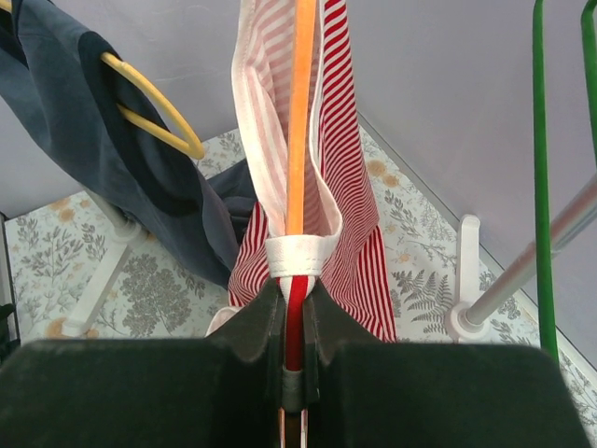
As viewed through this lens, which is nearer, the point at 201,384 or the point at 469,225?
the point at 201,384

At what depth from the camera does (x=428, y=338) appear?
54.2cm

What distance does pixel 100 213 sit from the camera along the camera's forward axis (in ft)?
2.214

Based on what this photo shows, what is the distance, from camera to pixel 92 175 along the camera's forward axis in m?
0.391

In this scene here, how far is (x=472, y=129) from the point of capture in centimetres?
55.2

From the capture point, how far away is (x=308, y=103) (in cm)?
11.5

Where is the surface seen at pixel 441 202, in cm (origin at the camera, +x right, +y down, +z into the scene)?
(26.3, -4.8, 67.4)

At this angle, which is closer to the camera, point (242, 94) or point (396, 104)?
point (242, 94)

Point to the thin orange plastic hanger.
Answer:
(300,112)

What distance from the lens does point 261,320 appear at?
0.089 m

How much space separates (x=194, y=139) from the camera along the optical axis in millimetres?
241

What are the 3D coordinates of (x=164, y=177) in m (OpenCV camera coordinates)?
(-0.133, -0.050, 0.363)

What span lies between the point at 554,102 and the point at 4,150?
2.669 ft

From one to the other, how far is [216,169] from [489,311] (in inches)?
20.78

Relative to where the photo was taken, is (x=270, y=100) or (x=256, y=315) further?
(x=270, y=100)

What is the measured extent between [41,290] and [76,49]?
512 mm

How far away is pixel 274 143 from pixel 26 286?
2.181 feet

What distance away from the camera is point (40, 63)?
26.0 centimetres
